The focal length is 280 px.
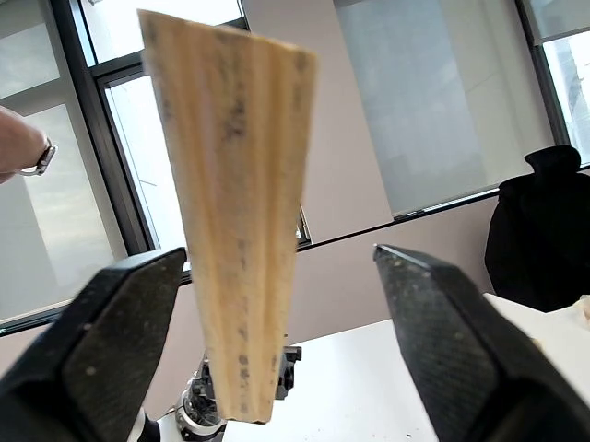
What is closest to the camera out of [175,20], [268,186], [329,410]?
[175,20]

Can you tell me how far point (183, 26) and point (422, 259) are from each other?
0.08m

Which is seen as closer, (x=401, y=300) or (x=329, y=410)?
(x=401, y=300)

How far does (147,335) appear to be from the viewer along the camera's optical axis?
7.3 centimetres

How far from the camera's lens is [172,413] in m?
0.37

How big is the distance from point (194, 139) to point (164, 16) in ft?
0.09

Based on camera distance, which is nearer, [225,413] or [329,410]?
[225,413]

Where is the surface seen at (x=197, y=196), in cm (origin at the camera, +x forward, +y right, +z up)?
(8.3, -2.7, 1.2)

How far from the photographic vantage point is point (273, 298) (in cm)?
10.5

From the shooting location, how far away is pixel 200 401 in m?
0.34

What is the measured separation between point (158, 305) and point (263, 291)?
0.04m

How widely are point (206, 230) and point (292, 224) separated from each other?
0.091 feet

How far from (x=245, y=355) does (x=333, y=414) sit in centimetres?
52.7

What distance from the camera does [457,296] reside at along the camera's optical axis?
0.208ft

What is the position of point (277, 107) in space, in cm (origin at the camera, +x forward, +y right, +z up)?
(7.2, -0.3, 3.3)

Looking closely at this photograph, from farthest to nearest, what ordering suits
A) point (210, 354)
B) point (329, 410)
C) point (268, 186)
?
1. point (329, 410)
2. point (210, 354)
3. point (268, 186)

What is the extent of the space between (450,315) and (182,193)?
0.08 metres

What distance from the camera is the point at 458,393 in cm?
6.1

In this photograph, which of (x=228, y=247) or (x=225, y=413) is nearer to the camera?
(x=228, y=247)

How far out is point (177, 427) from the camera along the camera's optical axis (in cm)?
35.7

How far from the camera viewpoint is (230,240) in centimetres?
9.1

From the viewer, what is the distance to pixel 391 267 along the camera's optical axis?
0.09m

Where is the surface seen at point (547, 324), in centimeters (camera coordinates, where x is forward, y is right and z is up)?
(61.7, 57.7, -19.4)
